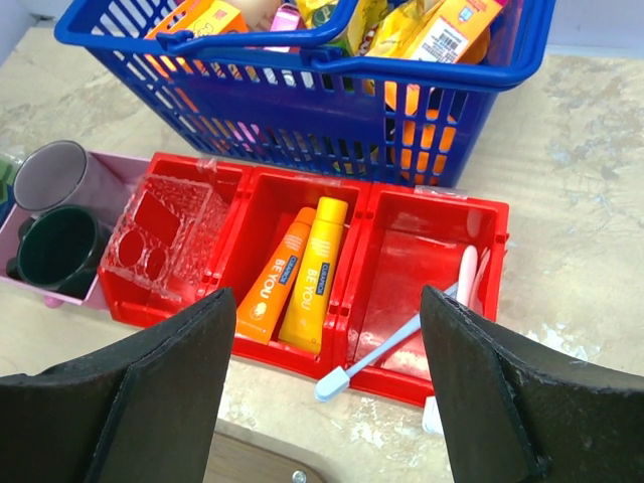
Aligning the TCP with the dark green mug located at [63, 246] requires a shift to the left.
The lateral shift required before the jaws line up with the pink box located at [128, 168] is 0.232 m to the left.
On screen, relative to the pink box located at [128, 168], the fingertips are lower.
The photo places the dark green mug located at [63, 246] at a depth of 0.419 m.
